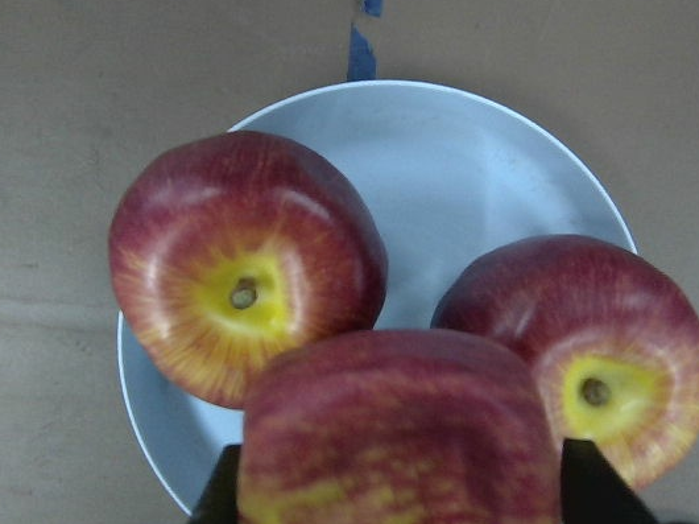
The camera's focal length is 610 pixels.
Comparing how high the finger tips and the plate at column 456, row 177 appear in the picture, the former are lower.
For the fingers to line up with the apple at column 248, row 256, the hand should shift 4.0 cm left.
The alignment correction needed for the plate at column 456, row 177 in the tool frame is 2.2 cm right and 7.7 cm up.
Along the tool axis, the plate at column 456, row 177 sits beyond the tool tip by 6.6 cm.
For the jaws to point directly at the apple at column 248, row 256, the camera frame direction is up.
